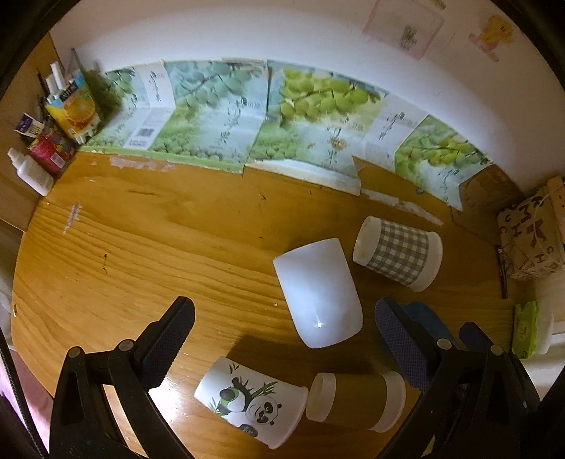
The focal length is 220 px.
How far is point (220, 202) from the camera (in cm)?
24.1
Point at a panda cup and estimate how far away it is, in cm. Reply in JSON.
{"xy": [265, 407], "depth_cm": 12.9}
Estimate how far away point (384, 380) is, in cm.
15.4
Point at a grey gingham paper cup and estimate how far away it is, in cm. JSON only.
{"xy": [405, 254], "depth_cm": 18.5}
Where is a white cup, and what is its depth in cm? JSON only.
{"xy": [314, 276], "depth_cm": 17.6}
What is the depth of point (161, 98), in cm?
26.2
